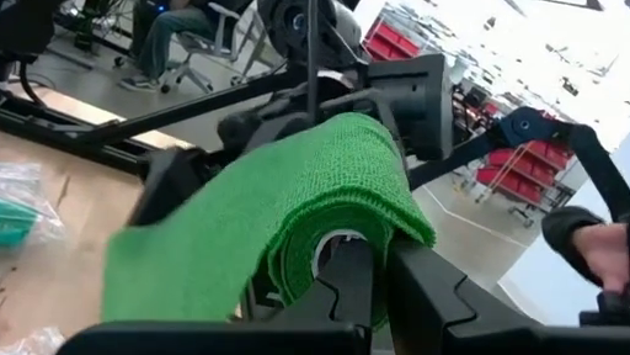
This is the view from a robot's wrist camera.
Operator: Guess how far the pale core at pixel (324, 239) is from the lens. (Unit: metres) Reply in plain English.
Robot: 0.10 m.
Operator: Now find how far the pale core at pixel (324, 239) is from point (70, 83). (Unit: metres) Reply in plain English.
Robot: That's roughly 2.75 m.
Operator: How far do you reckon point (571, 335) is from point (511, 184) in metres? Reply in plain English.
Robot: Estimated: 5.70 m.
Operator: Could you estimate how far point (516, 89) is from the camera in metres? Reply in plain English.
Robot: Its depth is about 4.41 m.
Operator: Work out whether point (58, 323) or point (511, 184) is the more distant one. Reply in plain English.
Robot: It would be point (511, 184).
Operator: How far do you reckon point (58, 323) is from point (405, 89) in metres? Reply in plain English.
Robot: Just about 0.35 m.
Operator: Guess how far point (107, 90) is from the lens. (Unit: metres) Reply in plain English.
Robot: Maybe 2.55 m.
